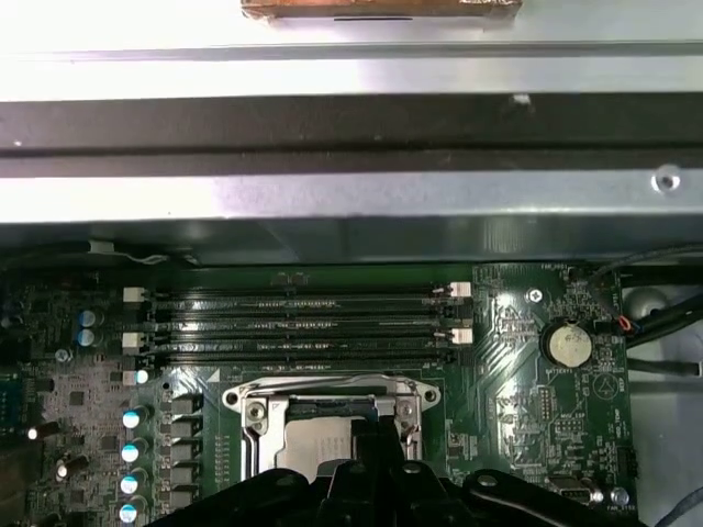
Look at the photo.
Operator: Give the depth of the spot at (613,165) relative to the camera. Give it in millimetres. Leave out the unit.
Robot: 64
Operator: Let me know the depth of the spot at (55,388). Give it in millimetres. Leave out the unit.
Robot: 207
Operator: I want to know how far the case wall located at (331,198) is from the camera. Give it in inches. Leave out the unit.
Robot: 2.5
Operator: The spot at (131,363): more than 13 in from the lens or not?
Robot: No.
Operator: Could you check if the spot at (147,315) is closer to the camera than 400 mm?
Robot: Yes.
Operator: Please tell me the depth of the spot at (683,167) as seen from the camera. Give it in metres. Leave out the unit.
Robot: 0.064
